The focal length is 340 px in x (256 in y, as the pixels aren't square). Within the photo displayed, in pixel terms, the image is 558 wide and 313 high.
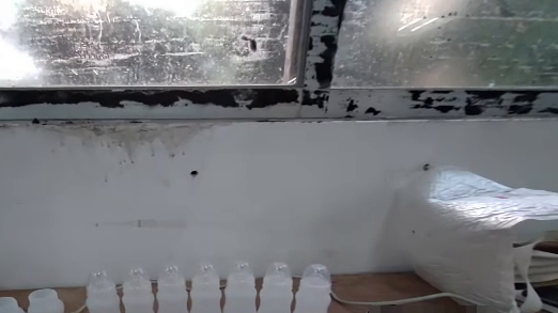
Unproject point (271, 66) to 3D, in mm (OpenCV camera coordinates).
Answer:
(-25, -202, 729)

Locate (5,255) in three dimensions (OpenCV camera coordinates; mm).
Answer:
(-525, 232, 517)

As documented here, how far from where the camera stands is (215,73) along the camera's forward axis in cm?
69.3

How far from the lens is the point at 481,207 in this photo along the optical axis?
59.2 centimetres

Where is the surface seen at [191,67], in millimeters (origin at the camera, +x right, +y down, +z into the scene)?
(-162, -205, 680)

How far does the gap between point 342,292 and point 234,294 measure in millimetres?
290

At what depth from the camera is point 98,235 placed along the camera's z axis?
1.910 feet

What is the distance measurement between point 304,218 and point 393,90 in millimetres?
382

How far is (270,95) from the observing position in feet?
2.363

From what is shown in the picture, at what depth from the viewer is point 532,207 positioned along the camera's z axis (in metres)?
0.557

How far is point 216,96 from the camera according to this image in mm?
685

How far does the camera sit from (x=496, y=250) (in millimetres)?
525

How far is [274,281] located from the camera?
1.574 ft

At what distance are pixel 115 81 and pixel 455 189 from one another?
646 millimetres

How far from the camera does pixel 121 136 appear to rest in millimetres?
588
